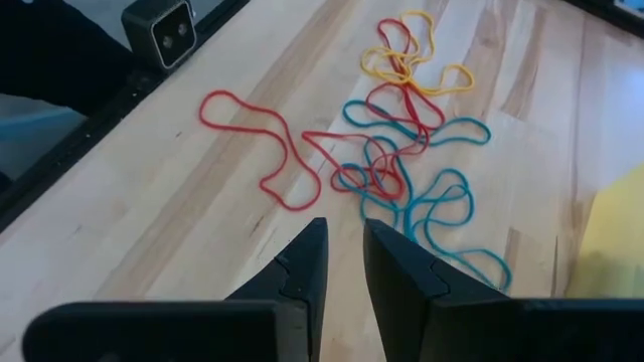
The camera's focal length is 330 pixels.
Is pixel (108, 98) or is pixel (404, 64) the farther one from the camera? pixel (404, 64)
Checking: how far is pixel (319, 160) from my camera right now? 272 mm
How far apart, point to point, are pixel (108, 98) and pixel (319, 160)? 178 mm
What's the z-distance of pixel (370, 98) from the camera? 314 mm
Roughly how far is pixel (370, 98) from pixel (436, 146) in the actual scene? 76 mm
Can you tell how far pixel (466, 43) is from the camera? 383 mm
